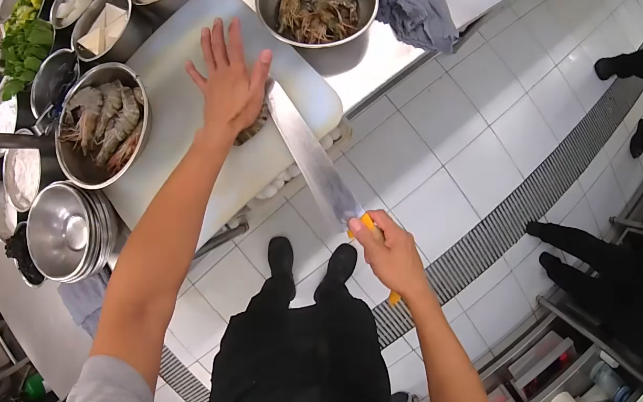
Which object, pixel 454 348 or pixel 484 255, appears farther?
pixel 484 255

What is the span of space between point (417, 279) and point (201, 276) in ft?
3.699

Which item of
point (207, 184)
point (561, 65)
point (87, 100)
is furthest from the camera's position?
point (561, 65)

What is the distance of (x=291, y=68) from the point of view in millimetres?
452

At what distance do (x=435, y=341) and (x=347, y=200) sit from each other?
0.773 feet

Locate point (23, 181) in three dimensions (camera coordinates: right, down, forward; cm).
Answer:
(-60.5, -6.2, 44.7)

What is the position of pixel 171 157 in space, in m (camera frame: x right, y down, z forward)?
(-0.224, -0.070, 0.449)

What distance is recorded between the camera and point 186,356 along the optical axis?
137.4 cm

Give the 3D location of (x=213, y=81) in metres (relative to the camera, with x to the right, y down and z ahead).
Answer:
(-0.151, -0.174, 0.420)

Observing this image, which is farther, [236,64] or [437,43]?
[437,43]

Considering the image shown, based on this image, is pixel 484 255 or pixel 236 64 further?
pixel 484 255

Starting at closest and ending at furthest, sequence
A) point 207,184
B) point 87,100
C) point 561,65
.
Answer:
point 207,184 < point 87,100 < point 561,65

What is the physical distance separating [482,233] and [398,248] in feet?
3.449

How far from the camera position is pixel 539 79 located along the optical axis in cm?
119.3

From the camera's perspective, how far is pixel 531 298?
4.156 ft

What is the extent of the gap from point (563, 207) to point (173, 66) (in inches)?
63.60

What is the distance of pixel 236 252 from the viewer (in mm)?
1308

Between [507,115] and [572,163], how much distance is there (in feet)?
1.434

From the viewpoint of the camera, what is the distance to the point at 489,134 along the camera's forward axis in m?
1.271

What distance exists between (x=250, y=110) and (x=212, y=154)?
0.278 feet

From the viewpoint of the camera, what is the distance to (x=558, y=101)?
120.3 centimetres

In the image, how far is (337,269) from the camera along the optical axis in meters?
1.295

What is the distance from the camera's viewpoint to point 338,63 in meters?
0.487
